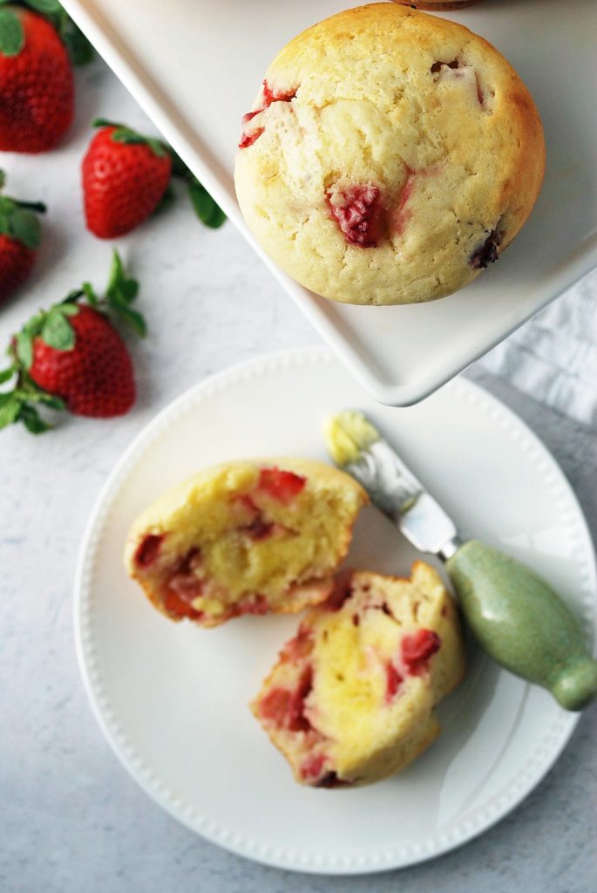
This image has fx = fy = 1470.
- What's the distance between the spot at (x=173, y=545) and the whole fresh strawberry at (x=134, y=180)?
Options: 0.11 meters | 0.24 meters
- 0.11 meters
- The spot at (x=459, y=132) closer than the whole fresh strawberry at (x=134, y=180)?
Options: No | Yes
- Yes
- What is the distance between the green strawberry leaf at (x=124, y=296) and the spot at (x=161, y=705), measured point to point?
Options: 0.60 meters | 0.27 meters | 0.12 meters | 0.06 meters
- 0.12 meters
- what is distance of the green strawberry leaf at (x=124, y=296) to the camera
Options: 0.13 meters | 0.45 meters | 0.24 meters
- 0.45 meters
- From the camera, how far is the spot at (x=320, y=395)?
Options: 0.85 meters | 0.43 meters | 1.66 meters | 3.26 meters
- 0.43 meters
- I'd like the distance from the camera to the spot at (x=161, y=705).
Options: 0.86 meters | 0.43 meters
- 0.43 meters
- How much distance separates the camera from the spot at (x=173, y=545)?
Options: 0.60 meters | 0.86 meters | 0.29 meters | 0.41 meters
- 0.41 meters
